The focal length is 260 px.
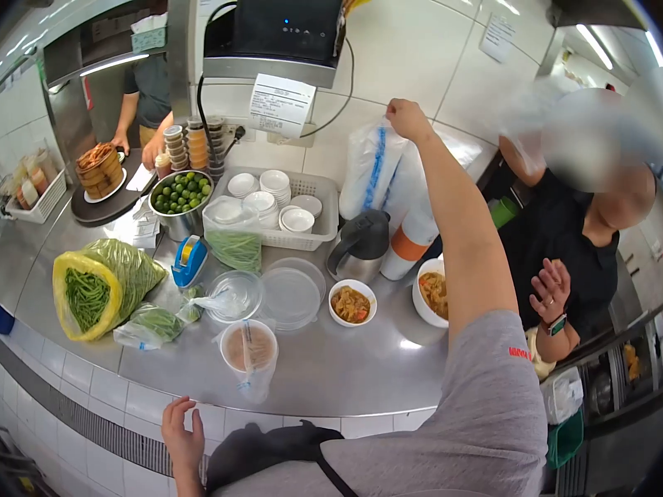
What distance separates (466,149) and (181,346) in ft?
2.48

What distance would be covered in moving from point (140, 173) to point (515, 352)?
1026 millimetres

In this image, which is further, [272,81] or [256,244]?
[256,244]

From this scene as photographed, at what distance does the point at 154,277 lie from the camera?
0.49m

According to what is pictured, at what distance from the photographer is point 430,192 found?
1.093 ft

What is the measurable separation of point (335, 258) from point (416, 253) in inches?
8.88

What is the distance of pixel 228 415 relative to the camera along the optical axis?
3.393ft

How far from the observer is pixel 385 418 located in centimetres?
47.4

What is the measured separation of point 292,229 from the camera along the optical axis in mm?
574

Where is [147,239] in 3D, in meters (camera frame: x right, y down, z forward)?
(-0.487, -0.024, 0.548)

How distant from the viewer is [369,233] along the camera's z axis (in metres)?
0.52

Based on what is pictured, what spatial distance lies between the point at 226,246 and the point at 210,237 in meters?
0.04

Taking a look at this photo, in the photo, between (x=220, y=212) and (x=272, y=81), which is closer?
(x=272, y=81)

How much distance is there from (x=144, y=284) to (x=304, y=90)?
519 mm

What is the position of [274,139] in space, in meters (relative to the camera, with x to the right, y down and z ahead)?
(-0.142, -0.273, 0.585)

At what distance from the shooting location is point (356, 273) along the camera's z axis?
582 mm

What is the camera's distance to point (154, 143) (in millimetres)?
661

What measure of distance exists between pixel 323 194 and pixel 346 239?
25.3 centimetres

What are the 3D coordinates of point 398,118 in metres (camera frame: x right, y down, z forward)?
(0.117, -0.226, 0.393)

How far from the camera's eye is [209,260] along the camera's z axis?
24.17 inches
